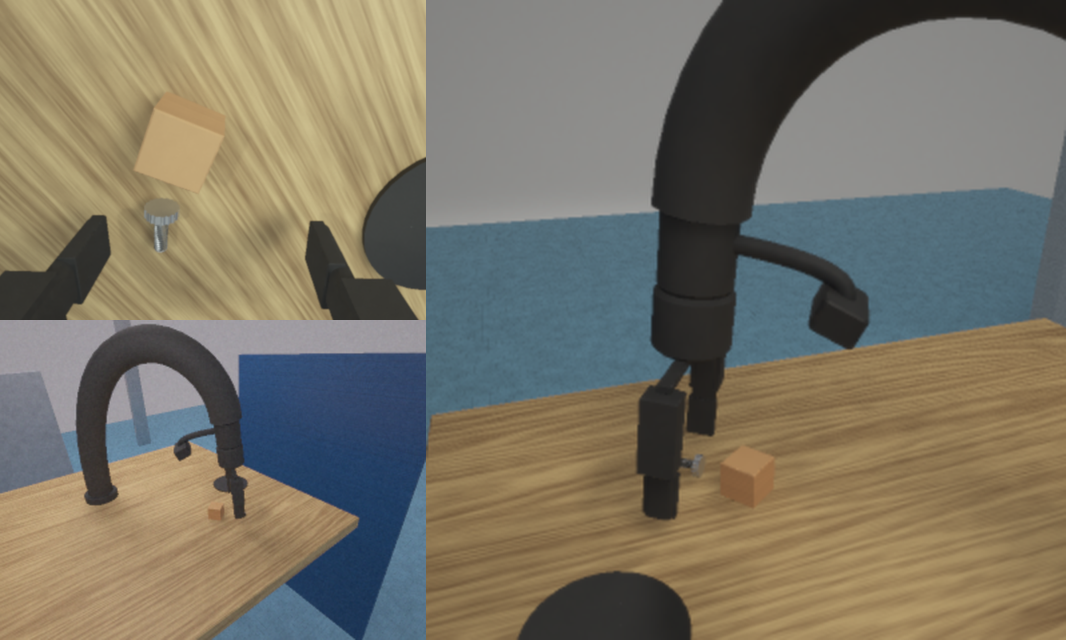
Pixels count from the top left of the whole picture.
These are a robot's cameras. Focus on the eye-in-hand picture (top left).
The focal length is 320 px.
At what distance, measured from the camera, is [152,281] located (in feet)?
0.710

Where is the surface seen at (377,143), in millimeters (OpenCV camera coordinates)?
(89, -9, 167)

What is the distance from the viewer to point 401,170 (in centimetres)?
17.3

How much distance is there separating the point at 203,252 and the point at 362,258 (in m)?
0.103

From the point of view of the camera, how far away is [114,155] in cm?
17.8

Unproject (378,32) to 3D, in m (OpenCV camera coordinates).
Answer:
(0.077, -0.059, 0.144)

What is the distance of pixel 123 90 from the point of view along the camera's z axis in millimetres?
162

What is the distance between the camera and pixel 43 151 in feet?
0.586

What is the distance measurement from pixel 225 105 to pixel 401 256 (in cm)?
14.7

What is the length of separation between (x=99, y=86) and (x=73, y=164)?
1.87 inches

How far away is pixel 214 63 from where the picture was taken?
0.154 metres

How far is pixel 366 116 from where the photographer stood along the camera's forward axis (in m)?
0.161

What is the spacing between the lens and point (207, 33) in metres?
0.149
